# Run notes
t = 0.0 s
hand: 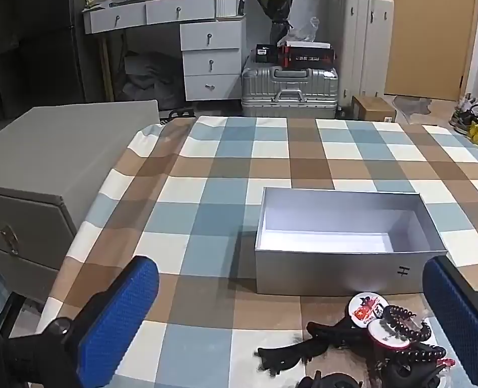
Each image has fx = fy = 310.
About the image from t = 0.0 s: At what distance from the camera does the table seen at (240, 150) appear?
about 54.3 cm
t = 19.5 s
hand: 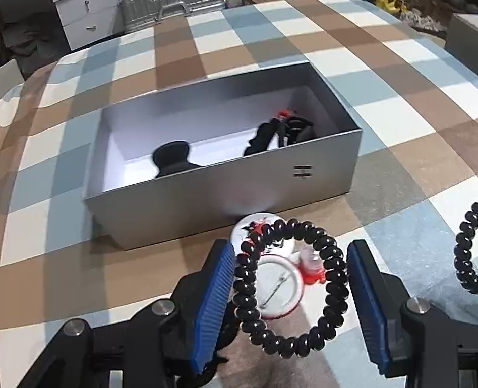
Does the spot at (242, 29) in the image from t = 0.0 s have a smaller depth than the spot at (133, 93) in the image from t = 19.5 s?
no
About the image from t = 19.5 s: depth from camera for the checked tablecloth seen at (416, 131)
about 26.0 cm
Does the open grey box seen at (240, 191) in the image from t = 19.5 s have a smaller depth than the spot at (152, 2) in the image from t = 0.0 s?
yes
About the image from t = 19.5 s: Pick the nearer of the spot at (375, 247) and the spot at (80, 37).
the spot at (375, 247)
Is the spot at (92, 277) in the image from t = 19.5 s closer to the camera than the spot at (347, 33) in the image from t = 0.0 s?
yes
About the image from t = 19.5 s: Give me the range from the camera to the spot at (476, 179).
about 21.5 cm
